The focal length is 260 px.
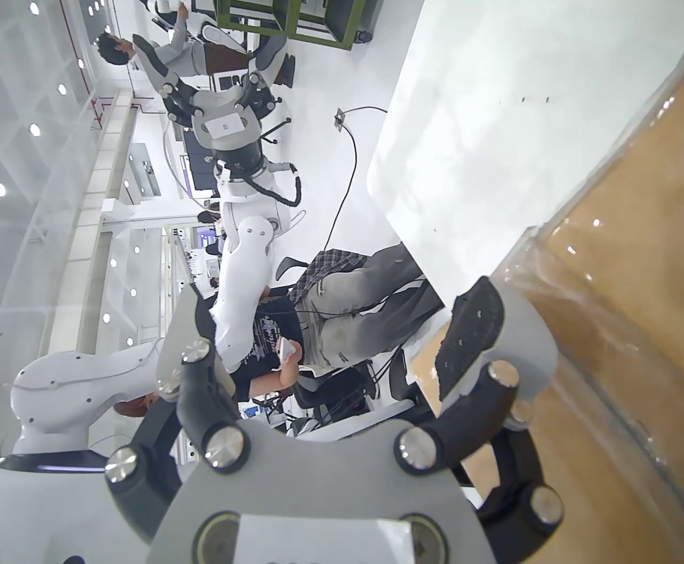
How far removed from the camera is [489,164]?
26.4 centimetres

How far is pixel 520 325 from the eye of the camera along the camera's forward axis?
0.068m

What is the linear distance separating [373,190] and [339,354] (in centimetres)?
61.5

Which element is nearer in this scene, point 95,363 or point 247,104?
point 247,104

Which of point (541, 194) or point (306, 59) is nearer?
point (541, 194)

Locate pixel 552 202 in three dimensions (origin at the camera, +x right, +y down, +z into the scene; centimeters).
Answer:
(20.0, -6.6, 21.8)

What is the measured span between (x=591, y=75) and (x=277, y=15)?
151.1 cm

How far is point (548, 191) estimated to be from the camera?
0.219 metres

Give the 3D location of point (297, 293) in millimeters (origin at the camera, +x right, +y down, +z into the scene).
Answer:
(-142, 77, 1046)

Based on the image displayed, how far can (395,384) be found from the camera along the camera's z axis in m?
0.968

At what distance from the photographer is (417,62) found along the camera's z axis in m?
0.323

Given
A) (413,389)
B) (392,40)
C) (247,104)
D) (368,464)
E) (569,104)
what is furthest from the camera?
(392,40)

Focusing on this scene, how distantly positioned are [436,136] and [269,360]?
94.3cm

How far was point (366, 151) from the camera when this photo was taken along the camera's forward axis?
146.1 cm

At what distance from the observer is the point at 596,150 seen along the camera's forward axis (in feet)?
0.595

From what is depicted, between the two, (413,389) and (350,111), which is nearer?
(413,389)

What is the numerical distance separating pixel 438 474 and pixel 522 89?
1.031ft

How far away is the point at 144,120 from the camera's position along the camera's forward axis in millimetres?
4886

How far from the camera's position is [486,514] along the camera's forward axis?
0.200 ft

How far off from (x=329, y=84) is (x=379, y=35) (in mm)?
616

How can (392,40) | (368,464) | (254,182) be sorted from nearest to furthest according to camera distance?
(368,464) < (254,182) < (392,40)

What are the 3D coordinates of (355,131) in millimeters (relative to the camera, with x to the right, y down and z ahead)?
(141, -873, 1533)

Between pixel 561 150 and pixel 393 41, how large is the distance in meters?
1.322
